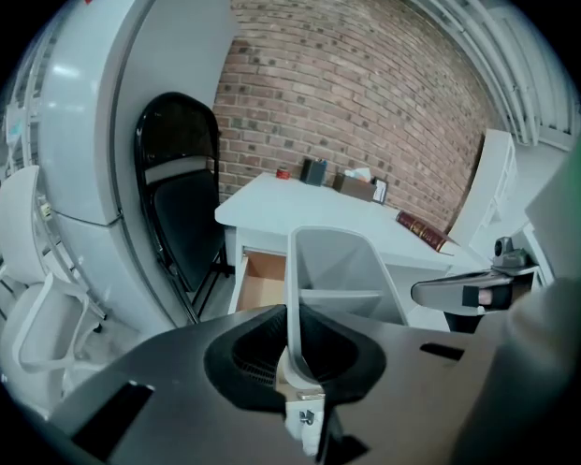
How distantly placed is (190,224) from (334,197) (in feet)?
1.76

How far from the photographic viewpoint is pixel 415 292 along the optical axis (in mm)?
119

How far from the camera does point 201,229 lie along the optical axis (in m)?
0.50

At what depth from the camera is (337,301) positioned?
11.3 centimetres

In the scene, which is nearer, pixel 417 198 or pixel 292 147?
pixel 292 147

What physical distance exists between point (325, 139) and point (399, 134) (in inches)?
19.25

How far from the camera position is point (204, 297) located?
65.8 centimetres

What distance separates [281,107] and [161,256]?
78.3 centimetres

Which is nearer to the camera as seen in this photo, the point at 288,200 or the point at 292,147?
the point at 288,200

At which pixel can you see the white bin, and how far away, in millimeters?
(342, 274), 158 millimeters

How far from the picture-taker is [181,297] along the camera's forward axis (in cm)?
40.0

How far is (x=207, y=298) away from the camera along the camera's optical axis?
606mm

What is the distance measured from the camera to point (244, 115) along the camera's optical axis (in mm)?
560

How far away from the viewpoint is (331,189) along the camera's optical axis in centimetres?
70.6

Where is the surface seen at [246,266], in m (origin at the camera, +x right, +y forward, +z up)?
(-0.104, 0.322, -0.080)

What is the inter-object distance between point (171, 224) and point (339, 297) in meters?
0.45

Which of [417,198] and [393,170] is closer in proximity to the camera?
[393,170]

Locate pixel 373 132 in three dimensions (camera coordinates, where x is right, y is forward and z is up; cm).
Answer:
(46.2, 62.1, 55.8)
